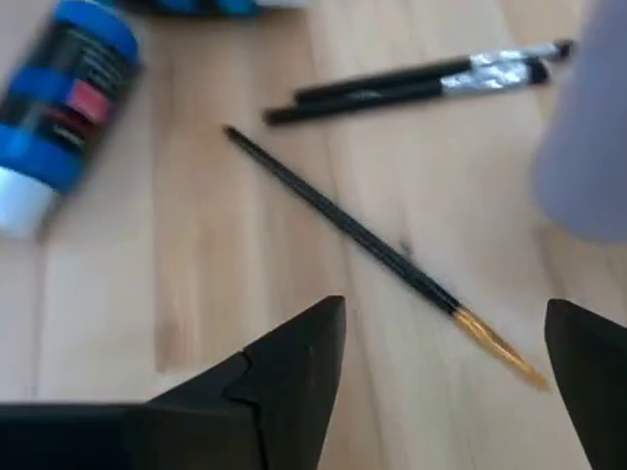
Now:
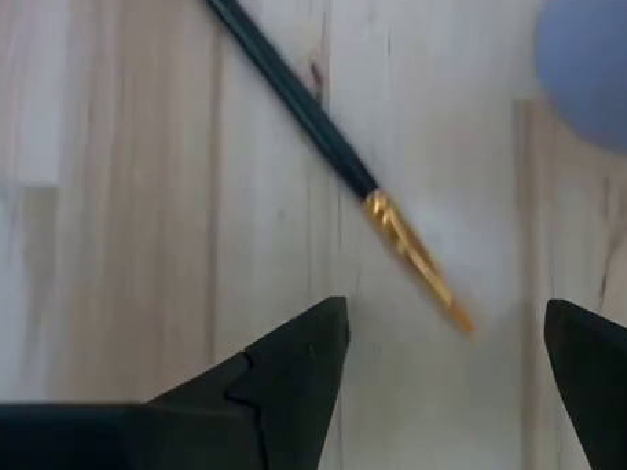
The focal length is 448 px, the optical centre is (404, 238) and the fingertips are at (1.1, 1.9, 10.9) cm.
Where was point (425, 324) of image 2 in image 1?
[515, 389]
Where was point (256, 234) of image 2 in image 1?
[392, 354]
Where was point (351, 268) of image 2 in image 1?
[456, 362]
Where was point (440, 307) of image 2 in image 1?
[523, 375]
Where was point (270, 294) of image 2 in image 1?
[411, 398]
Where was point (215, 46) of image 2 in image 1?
[341, 242]
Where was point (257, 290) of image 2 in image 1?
[403, 397]
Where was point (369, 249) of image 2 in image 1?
[464, 346]
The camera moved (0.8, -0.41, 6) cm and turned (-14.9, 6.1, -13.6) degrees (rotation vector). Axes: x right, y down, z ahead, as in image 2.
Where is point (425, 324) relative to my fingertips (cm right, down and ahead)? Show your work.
Match in image 1: (515, 389)
Lens distortion: small
Without the rotation = (515, 389) rotated by (14.9, -6.1, 13.6) degrees = (439, 281)
Shift in y = 281 - 324 = -43 px
Pixels from centre = 281 - 238 = 43 px
Depth = (focal length * move down - pixels from centre * move ahead) / shift = (448 * (-0.41) - 43 * 6) / (-43) = (-183.68 - 258) / (-43) = -441.68 / (-43) = 10.3 cm
Right of the camera = (x - centre x) * depth / focal length = (425 - 404) * 10.3 / 448 = 0.5 cm
Down from the camera = (y - centre y) * depth / focal length = (324 - 238) * 10.3 / 448 = 2.0 cm
Offset = (right, down, depth) - fingertips = (0.5, 2.0, 10.3) - (1.1, 1.9, 10.9) = (-0.6, 0.1, -0.6) cm
Between the fingers? yes
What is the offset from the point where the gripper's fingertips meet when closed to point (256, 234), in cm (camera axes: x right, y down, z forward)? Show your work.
Match in image 1: (392, 354)
Lens distortion: small
Without the rotation = (392, 354) rotated by (14.9, -6.1, 13.6) degrees = (332, 225)
Shift in x = 332 - 256 = 76 px
Pixels from centre = 332 - 404 = -72 px
Depth = (focal length * move right - pixels from centre * move ahead) / shift = (448 * 0.8 - (-72) * 6) / 76 = (358.4 - (-432)) / 76 = 790.4 / 76 = 10.4 cm
Right of the camera = (x - centre x) * depth / focal length = (256 - 404) * 10.4 / 448 = -3.4 cm
Down from the camera = (y - centre y) * depth / focal length = (234 - 238) * 10.4 / 448 = -0.1 cm
Offset = (right, down, depth) - fingertips = (-3.4, -0.1, 10.4) - (1.1, 1.9, 10.9) = (-4.5, -2.0, -0.5) cm
Between the fingers? no
